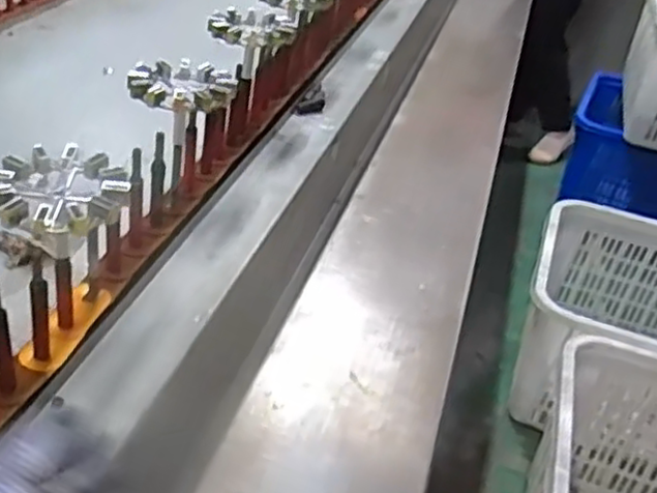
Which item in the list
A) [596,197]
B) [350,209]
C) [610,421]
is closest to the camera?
[350,209]

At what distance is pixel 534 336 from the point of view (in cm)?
181.1

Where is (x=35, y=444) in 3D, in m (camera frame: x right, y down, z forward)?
(-0.145, 0.099, 0.329)

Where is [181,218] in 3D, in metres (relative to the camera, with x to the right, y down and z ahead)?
(-0.190, -0.036, 0.892)

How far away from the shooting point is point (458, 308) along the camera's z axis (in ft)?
3.79

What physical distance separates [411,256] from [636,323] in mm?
1079

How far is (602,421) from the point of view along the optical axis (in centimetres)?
164.3

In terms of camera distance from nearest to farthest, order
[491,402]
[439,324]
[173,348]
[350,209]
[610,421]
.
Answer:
[173,348] < [439,324] < [350,209] < [610,421] < [491,402]

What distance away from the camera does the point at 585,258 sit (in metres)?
2.05

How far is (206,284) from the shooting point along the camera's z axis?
818 mm

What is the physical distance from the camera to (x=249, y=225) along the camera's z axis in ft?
3.05

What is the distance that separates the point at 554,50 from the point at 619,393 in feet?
5.02

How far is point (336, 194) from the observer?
1.36 m

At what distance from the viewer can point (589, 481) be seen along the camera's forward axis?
1.66m

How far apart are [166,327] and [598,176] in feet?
6.78

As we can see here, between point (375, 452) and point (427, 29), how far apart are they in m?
1.52

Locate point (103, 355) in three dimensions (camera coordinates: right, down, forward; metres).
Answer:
(-0.231, 0.113, 0.698)

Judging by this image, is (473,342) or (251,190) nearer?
(251,190)

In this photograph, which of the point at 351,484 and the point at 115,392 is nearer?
the point at 115,392

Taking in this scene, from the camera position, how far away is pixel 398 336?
108.0 cm

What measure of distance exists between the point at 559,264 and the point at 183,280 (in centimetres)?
147.7

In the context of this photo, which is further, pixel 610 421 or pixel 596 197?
pixel 596 197

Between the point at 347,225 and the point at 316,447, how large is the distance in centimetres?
51.0
